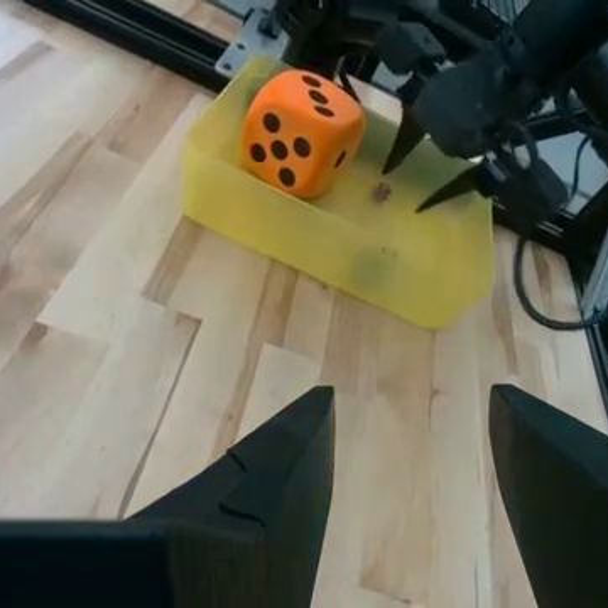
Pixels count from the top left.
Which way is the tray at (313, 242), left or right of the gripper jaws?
left

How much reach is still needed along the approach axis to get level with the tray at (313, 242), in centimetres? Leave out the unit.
30.8

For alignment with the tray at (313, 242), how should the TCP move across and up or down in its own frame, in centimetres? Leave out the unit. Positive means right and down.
-5.2, 3.8

